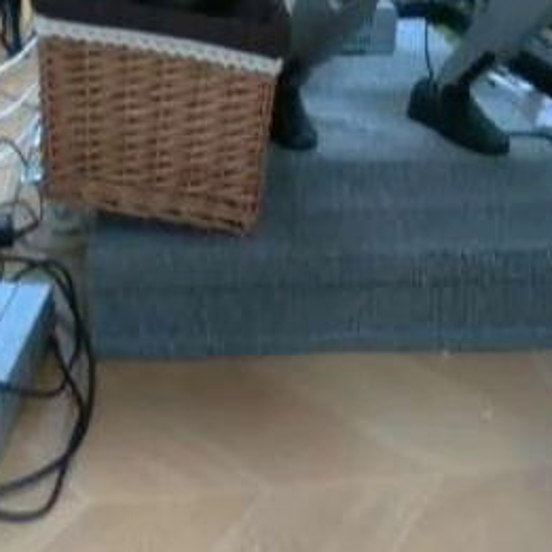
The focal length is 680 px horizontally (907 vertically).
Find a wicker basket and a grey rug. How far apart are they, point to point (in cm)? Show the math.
Wicker basket: at (153, 119), depth ≈ 86.4 cm
Grey rug: at (398, 242), depth ≈ 91.8 cm
Gap across the image ≈ 34.5 cm
Depth gap = 91.8 − 86.4 = 5.4 cm
Total distance = √(gap across the image² + depth gap²) = √(34.5² + 5.4²) = 34.9 cm
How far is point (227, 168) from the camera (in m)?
0.890
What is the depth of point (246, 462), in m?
0.793
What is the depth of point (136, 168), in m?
0.892
